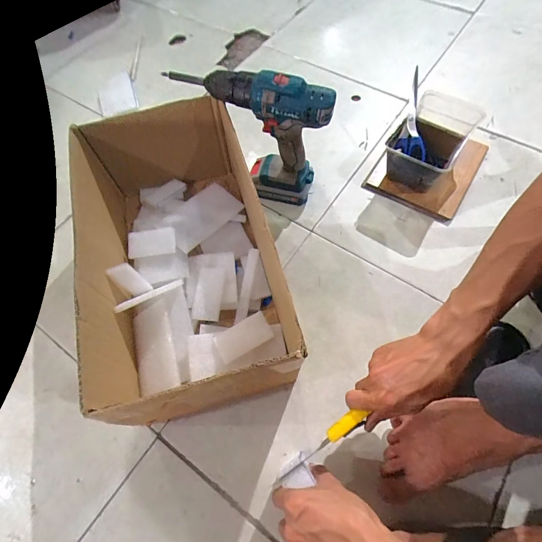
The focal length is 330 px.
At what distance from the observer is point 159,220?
550mm

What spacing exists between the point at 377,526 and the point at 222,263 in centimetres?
36.6

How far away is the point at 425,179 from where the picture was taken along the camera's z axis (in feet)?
1.841

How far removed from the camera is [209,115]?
1.679 ft

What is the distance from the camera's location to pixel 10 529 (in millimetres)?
413

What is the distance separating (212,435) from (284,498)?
0.479 ft

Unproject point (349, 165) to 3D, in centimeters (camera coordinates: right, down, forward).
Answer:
(15.9, -21.4, 65.9)

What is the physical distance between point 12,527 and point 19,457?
0.078m

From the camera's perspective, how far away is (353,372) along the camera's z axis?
47.5 cm

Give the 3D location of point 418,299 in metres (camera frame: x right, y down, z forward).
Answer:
(0.234, 0.045, 0.517)

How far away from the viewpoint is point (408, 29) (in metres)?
0.853

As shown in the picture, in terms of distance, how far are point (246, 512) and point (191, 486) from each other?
0.078m

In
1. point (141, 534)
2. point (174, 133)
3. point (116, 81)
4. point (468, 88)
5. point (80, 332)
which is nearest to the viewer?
point (80, 332)

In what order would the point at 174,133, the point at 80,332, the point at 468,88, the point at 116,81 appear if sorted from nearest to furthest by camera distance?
the point at 80,332 → the point at 174,133 → the point at 468,88 → the point at 116,81

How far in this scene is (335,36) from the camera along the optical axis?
83.8 cm

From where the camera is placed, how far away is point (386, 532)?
0.293 metres

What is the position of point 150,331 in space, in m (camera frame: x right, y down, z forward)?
(-0.171, 0.086, 0.464)

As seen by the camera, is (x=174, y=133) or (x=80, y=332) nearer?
(x=80, y=332)

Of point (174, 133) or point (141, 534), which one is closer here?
point (141, 534)

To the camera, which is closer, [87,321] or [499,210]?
[87,321]

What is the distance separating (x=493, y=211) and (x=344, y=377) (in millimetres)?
400

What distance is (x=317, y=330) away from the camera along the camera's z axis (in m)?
0.501

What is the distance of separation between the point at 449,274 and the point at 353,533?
394 millimetres
